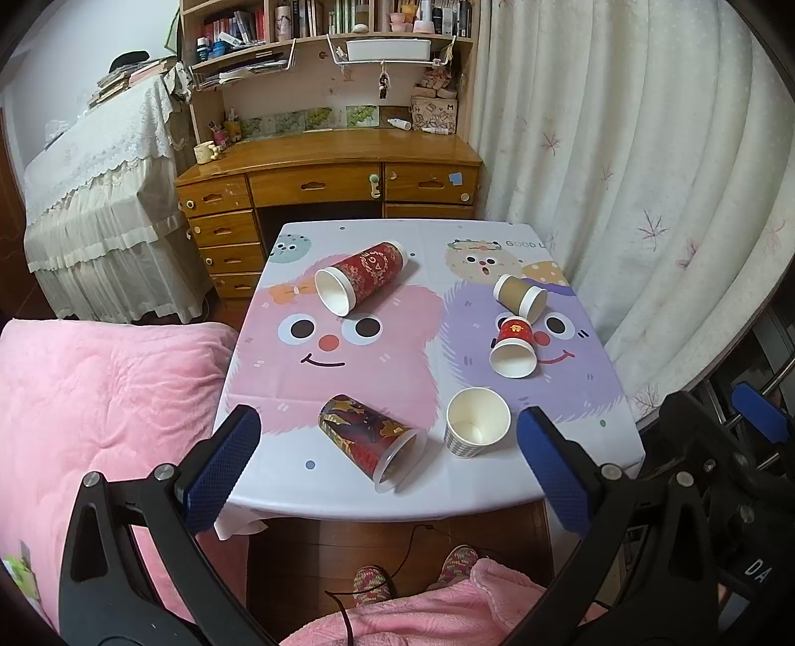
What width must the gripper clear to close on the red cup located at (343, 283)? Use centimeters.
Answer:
7.5 cm.
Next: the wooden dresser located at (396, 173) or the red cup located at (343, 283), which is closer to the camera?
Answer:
The red cup.
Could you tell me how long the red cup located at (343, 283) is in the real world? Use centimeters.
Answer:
18.5 cm.
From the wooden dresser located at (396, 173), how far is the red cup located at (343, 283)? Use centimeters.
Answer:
70.5 cm.
